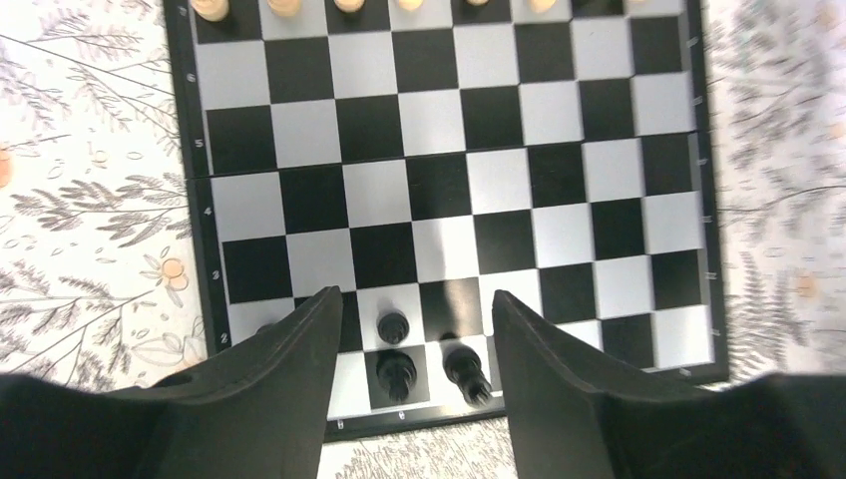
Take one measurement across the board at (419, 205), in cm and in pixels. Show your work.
Real size ≈ 27.6 cm
Endpoints: (192, 225), (713, 181)
Size in the image = sqrt((713 - 192)^2 + (225 - 181)^2) = 523 px
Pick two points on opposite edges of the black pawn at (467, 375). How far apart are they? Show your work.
Real size ≈ 3.0 cm
Endpoints: (455, 350), (482, 405)
Size in the image = sqrt((482 - 455)^2 + (405 - 350)^2) = 61 px
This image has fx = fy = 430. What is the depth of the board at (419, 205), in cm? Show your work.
Depth = focal length * real size / size in the image = 430 * 27.6 / 523 = 22.7 cm
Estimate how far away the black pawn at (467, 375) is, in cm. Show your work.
Depth = focal length * real size / size in the image = 430 * 3.0 / 61 = 21.1 cm
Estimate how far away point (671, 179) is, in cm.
23.3
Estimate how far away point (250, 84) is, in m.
0.210
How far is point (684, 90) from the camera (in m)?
0.232
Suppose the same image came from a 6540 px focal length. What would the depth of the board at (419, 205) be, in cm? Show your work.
Depth = focal length * real size / size in the image = 6540 * 27.6 / 523 = 345.1 cm
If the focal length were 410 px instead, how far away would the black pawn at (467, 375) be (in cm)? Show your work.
Depth = focal length * real size / size in the image = 410 * 3.0 / 61 = 20.2 cm
